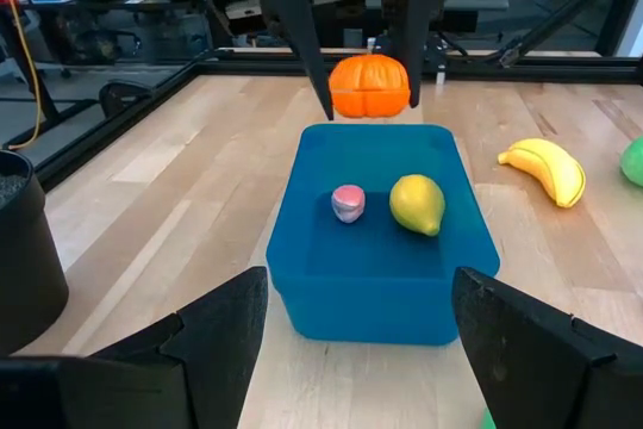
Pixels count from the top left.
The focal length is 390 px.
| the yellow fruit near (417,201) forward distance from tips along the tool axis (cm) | 18.9 |
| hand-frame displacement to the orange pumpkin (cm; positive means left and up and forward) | -1.5, 4.9, 14.9 |
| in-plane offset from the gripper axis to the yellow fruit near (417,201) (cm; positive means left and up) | -5.9, -3.4 |
